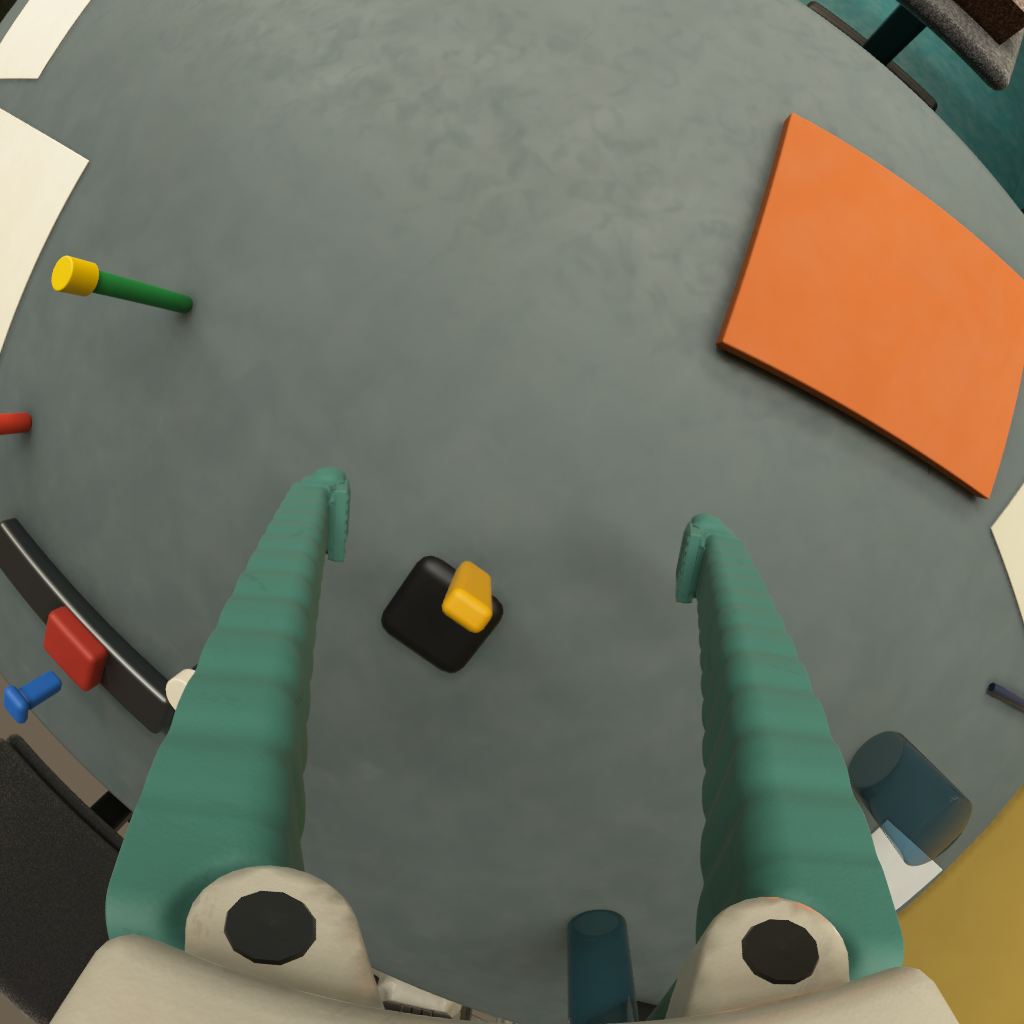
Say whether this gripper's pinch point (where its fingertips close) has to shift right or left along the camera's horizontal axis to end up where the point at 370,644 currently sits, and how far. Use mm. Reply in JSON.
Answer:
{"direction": "left", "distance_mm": 116}

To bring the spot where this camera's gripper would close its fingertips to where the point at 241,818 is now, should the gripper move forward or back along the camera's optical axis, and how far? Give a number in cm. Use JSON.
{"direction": "back", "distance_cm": 24.8}

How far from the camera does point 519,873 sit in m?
0.45

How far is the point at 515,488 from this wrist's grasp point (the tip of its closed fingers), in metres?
0.08

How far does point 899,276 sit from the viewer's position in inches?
12.37

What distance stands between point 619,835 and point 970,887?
1840 mm

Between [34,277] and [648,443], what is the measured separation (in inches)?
25.53

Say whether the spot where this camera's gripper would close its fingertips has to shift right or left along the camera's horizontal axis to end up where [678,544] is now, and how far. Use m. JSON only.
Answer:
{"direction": "right", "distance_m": 0.121}

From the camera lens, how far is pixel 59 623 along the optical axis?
378mm

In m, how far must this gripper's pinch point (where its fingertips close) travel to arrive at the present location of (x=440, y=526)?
0.10

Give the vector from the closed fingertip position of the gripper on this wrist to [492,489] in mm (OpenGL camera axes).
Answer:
(-16, 26, -78)

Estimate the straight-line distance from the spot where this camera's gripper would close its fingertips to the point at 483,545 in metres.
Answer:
0.09

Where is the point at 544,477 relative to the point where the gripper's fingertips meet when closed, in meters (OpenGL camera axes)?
(0.021, 0.035, -0.075)

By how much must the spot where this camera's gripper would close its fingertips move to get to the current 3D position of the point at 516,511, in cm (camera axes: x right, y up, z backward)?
(0.1, 1.1, -8.0)

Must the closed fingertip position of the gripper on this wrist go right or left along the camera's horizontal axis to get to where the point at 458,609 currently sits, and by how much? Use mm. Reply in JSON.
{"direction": "left", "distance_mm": 28}

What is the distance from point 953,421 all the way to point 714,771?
16.36 inches

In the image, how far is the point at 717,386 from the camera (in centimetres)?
35.9

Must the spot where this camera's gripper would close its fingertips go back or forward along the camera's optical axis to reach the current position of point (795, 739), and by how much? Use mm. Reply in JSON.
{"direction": "back", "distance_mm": 216}

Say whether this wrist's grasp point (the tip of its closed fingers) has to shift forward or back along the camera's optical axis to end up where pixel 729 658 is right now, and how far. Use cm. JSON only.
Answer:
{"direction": "back", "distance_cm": 17.1}

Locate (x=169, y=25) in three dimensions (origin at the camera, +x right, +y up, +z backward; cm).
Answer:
(-37.2, 52.9, -31.3)
